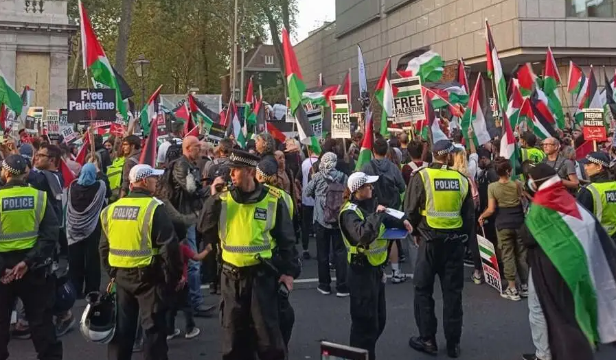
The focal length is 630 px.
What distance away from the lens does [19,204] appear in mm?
5154

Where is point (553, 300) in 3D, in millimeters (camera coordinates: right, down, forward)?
(2084, 1027, 5326)

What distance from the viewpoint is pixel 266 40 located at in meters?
47.8

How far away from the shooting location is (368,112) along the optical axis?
8.35 meters

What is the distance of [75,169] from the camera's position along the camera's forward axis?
958cm

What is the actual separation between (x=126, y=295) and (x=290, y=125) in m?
8.84

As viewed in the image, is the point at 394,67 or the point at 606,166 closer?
the point at 606,166

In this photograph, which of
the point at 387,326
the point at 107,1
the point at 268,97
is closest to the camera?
the point at 387,326

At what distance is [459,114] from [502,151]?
19.7 ft

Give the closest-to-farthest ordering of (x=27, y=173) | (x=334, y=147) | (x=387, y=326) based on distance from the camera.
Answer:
(x=27, y=173) → (x=387, y=326) → (x=334, y=147)

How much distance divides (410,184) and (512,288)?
267cm

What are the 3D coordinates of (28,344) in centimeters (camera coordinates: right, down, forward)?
(-280, 165, 634)

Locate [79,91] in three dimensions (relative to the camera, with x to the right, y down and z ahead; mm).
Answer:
(-3773, -1462, 10424)

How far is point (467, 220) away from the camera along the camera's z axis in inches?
238

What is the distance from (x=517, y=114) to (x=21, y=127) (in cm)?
1210

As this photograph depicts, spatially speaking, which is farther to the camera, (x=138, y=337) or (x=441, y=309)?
(x=441, y=309)

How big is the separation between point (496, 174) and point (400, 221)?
158 inches

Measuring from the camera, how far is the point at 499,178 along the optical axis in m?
8.02

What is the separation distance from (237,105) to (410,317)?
31.4ft

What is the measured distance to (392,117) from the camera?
11.4 m

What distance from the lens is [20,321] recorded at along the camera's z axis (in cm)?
661

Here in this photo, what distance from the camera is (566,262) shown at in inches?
200

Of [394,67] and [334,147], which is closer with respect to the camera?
[334,147]
